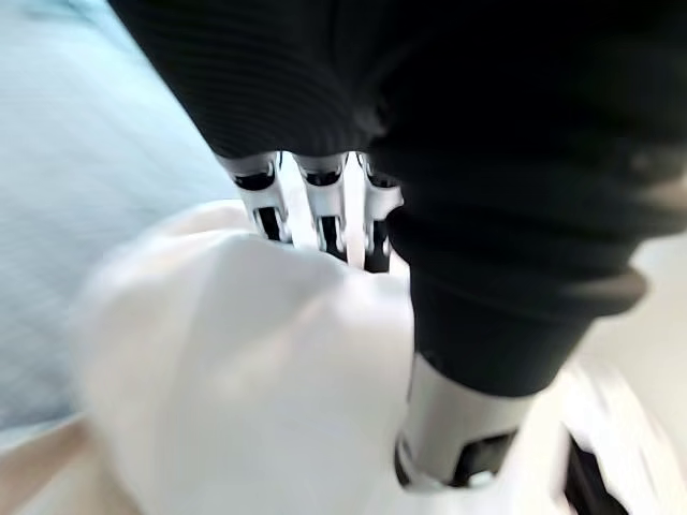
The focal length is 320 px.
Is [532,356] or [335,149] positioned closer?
[532,356]

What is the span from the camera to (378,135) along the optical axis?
0.233ft

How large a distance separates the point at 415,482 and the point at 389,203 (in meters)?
0.103

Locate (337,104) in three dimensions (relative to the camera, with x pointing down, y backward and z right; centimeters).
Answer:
(-3.6, -7.2, -0.3)

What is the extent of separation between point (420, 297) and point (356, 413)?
9.7 cm

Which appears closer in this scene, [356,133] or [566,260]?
[566,260]

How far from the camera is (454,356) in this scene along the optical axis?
0.066 metres

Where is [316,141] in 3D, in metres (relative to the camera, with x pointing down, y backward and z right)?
(-0.038, -0.096, -0.011)

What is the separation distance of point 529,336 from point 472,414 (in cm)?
2.6

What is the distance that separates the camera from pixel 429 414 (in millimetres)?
79

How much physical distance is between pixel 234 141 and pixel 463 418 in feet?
0.348

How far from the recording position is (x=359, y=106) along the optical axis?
0.066m

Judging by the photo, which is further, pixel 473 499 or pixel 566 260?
pixel 473 499

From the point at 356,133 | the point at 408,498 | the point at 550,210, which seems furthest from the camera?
the point at 408,498

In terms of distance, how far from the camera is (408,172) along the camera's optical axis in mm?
60

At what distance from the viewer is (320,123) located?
8.5 centimetres

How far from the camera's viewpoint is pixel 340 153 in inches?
4.32

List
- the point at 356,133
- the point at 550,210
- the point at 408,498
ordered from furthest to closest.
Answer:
the point at 408,498
the point at 356,133
the point at 550,210

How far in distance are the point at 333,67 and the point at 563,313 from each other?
0.055 meters

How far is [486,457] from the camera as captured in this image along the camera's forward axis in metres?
0.084

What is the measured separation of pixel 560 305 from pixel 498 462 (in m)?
0.067

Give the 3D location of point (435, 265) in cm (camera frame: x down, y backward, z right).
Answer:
(0.0, -5.9, 1.5)

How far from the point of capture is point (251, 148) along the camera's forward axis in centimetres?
12.1
